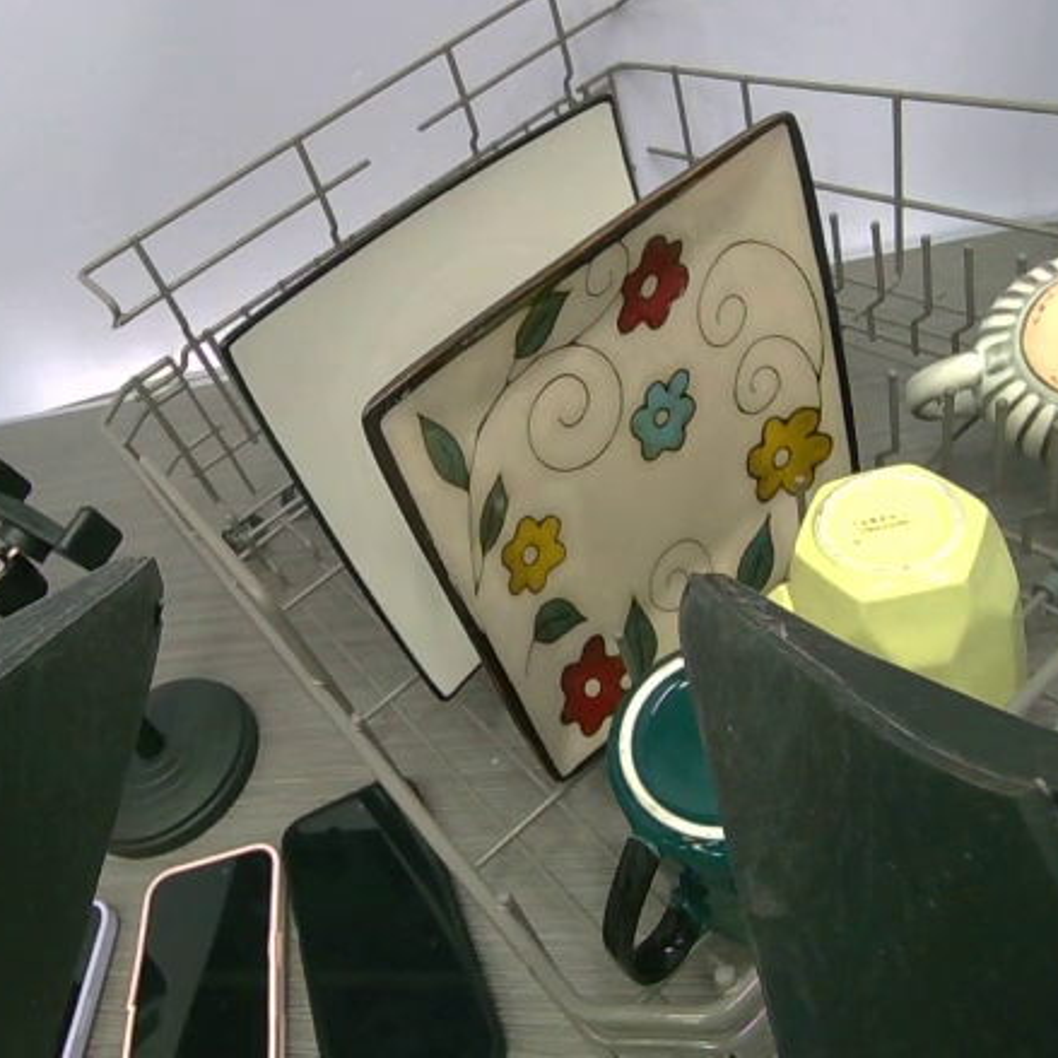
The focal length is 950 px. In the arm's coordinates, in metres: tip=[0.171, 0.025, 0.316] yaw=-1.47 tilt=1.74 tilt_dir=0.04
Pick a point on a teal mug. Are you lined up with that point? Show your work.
Teal mug: pixel (661, 782)
Where the gripper would land if it went straight down: (626, 995)
Gap right in the image ≈ 0.018 m
Gap up in the image ≈ 0.073 m
Image right, in the arm's axes = (cos(yaw), sin(yaw)) = (cos(-1.47), sin(-1.47)) = (0.101, -0.995)
Image up, in the arm's axes = (-sin(yaw), cos(yaw)) = (0.995, 0.101)
Move = gap right × image right + gap up × image up = 0.018 × (0.101, -0.995) + 0.073 × (0.995, 0.101) = (0.074, -0.011) m
New position = tip + move = (0.171, 0.025) + (0.074, -0.011) = (0.245, 0.014) m
Distance to move = √(0.074² + (-0.011)²) = 0.075 m
Lined up (within 0.02 m)? 0.075 ≥ 0.02, so no
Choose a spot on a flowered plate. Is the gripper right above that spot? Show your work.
Flowered plate: pixel (613, 437)
Where the gripper would land if it went straight down: (626, 995)
Gap right in the image ≈ 0.031 m
Gap up in the image ≈ 0.194 m
Image right, in the arm's axes = (cos(yaw), sin(yaw)) = (cos(-1.47), sin(-1.47)) = (0.101, -0.995)
Image up, in the arm's axes = (-sin(yaw), cos(yaw)) = (0.995, 0.101)
Move = gap right × image right + gap up × image up = 0.031 × (0.101, -0.995) + 0.194 × (0.995, 0.101) = (0.196, -0.011) m
New position = tip + move = (0.171, 0.025) + (0.196, -0.011) = (0.367, 0.014) m
Distance to move = √(0.196² + (-0.011)²) = 0.196 m
Lined up (within 0.02 m)? 0.196 ≥ 0.02, so no
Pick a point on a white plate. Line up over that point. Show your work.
White plate: pixel (314, 357)
Where the gripper would land if it went straight down: (626, 995)
Gap right in the image ≈ -0.078 m
Gap up in the image ≈ 0.230 m
Image right, in the arm's axes = (cos(yaw), sin(yaw)) = (cos(-1.47), sin(-1.47)) = (0.101, -0.995)
Image up, in the arm's axes = (-sin(yaw), cos(yaw)) = (0.995, 0.101)
Move = gap right × image right + gap up × image up = -0.078 × (0.101, -0.995) + 0.230 × (0.995, 0.101) = (0.221, 0.101) m
New position = tip + move = (0.171, 0.025) + (0.221, 0.101) = (0.392, 0.126) m
Distance to move = √(0.221² + 0.101²) = 0.243 m
Lined up before moving (within 0.02 m)? 0.243 ≥ 0.02, so no
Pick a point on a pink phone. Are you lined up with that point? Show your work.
Pink phone: pixel (206, 991)
Where the gripper would land if it went straight down: (626, 995)
Gap right in the image ≈ -0.210 m
Gap up in the image ≈ 0.077 m
Image right, in the arm's axes = (cos(yaw), sin(yaw)) = (cos(-1.47), sin(-1.47)) = (0.101, -0.995)
Image up, in the arm's axes = (-sin(yaw), cos(yaw)) = (0.995, 0.101)
Move = gap right × image right + gap up × image up = -0.210 × (0.101, -0.995) + 0.077 × (0.995, 0.101) = (0.055, 0.217) m
New position = tip + move = (0.171, 0.025) + (0.055, 0.217) = (0.226, 0.242) m
Distance to move = √(0.055² + 0.217²) = 0.224 m
Lined up (within 0.02 m)? 0.224 ≥ 0.02, so no
